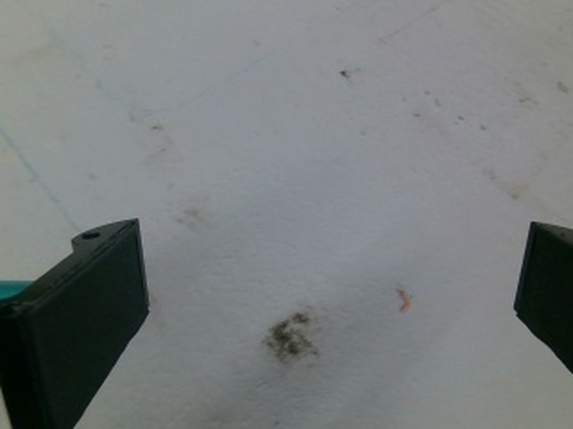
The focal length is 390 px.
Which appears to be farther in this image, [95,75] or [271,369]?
[95,75]

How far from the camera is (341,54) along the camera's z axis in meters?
0.24

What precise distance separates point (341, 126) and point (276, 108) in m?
0.04

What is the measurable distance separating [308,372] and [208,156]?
0.378 feet

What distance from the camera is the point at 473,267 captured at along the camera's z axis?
19.1 cm

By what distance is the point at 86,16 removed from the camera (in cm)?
23.4

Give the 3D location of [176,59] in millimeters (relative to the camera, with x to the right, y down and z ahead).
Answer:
(-64, -90, 227)

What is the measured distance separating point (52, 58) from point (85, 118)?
0.158 ft

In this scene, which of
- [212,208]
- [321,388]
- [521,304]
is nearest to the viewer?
[521,304]

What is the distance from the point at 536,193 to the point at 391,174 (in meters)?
0.08

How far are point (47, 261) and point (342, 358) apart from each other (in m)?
0.14

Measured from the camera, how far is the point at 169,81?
21.9cm

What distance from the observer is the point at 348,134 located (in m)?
0.22

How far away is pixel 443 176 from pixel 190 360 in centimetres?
15.8

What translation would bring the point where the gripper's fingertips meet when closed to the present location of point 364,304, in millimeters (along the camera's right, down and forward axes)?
(24, 34, 64)

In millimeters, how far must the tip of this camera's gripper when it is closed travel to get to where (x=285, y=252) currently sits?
72

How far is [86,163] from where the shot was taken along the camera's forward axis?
193 mm

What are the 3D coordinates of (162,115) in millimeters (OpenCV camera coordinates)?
(-67, -53, 210)

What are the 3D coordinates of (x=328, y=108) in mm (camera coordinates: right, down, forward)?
(24, -61, 223)

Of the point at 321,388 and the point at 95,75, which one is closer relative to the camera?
the point at 321,388

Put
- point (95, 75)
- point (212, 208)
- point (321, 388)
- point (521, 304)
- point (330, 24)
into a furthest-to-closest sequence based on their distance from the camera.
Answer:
point (330, 24), point (95, 75), point (212, 208), point (321, 388), point (521, 304)

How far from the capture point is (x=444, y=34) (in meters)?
0.26

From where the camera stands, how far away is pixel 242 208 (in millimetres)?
191

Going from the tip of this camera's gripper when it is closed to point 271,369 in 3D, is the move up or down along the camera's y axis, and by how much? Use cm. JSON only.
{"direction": "down", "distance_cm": 5.7}

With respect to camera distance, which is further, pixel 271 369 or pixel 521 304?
pixel 271 369

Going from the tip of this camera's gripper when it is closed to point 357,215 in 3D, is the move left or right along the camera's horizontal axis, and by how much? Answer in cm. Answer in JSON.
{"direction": "right", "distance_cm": 2.4}

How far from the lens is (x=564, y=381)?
17.2 cm
